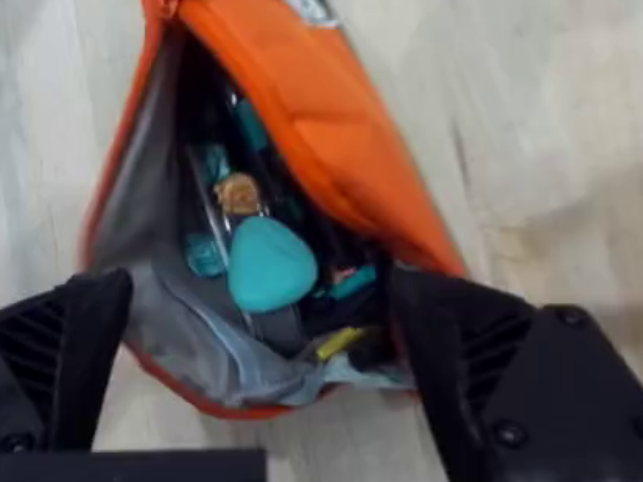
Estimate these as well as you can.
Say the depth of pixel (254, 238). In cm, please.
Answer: About 24.3 cm.
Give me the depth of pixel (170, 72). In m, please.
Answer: Pixel (170, 72) sits about 0.208 m away.
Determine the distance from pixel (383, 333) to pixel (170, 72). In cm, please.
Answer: Somewhere around 13.6 cm.
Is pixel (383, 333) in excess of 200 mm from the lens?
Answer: yes
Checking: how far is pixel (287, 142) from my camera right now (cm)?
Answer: Looks like 19.1 cm.
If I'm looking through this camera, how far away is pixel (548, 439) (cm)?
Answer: Estimated at 11.3 cm.
